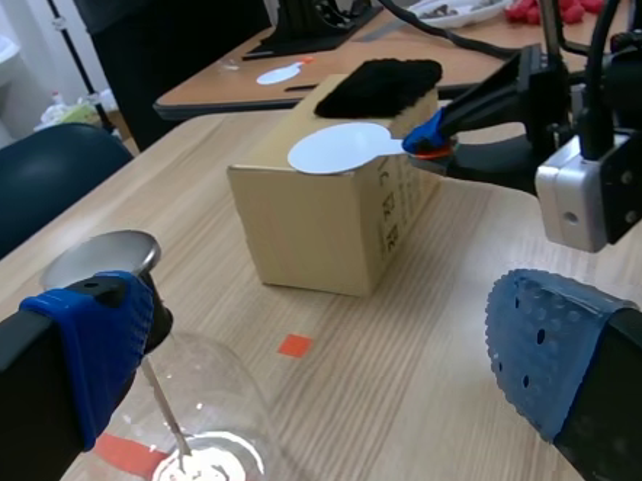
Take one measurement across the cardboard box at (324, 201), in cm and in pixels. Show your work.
Physical size: about 12.9 cm
Edges: (265, 139), (386, 267)
Apparent size = sqrt((386 - 265)^2 + (267 - 139)^2) = 176 px
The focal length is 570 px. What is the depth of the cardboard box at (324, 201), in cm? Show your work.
Depth = focal length * physical size / apparent size = 570 * 12.9 / 176 = 41.8 cm
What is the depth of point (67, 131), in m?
0.746
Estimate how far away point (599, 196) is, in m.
0.236
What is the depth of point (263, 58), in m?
1.018
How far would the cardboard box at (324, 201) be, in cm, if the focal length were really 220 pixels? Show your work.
Depth = focal length * physical size / apparent size = 220 * 12.9 / 176 = 16.1 cm
